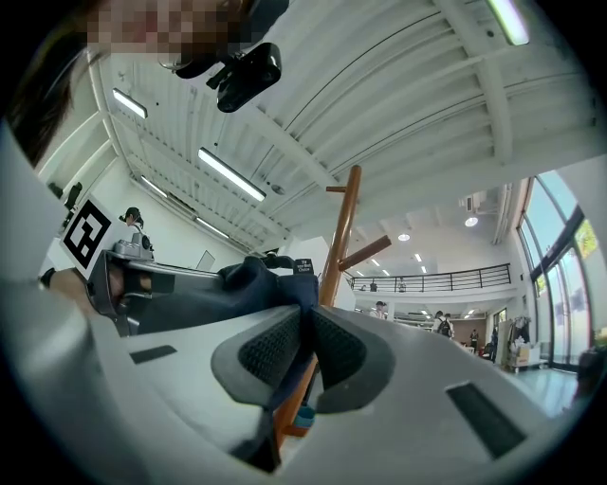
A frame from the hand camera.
> How far off is the surface at [230, 173] from whoever took this picture?
6 feet
> distance the surface at [220, 234] and the surface at [271, 111]
17 feet
> I want to know how far the rack at [343, 224] is from the camera. It may not be in the frame, in which case answer missing.
1 foot
